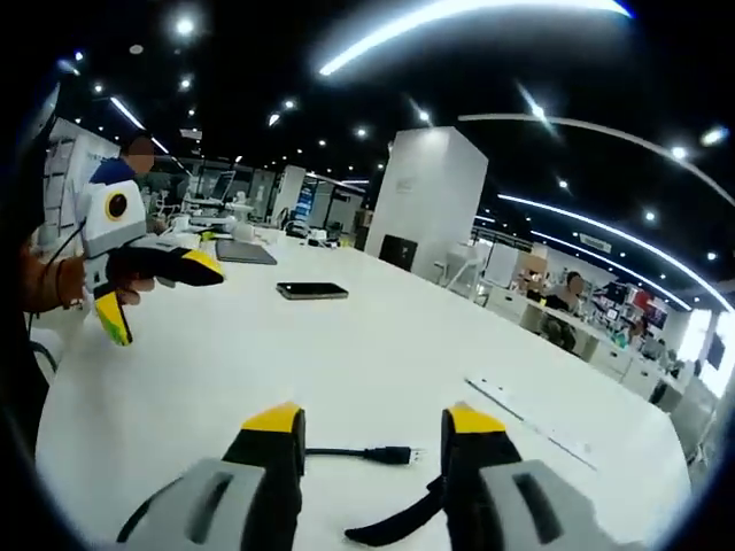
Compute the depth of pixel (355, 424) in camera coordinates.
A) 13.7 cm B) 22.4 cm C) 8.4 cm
B
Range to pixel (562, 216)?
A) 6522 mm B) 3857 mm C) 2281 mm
B
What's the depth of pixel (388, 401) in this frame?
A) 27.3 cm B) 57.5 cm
A
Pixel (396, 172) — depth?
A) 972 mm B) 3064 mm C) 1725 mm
B
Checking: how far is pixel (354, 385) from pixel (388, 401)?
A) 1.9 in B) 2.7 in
A
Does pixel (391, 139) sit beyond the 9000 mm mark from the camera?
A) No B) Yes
A
